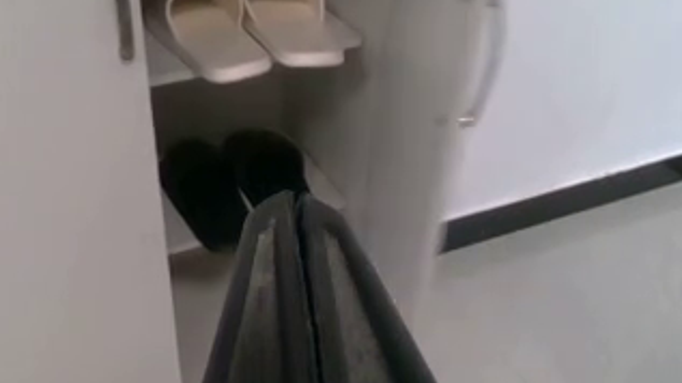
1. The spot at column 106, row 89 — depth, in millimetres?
526 millimetres
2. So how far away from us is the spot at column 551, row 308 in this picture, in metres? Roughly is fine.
1.18 metres
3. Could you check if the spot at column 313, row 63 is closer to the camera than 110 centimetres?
yes
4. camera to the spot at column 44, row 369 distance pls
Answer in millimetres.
646 millimetres
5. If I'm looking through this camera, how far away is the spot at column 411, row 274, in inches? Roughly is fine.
30 inches
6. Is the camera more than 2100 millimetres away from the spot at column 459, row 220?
no
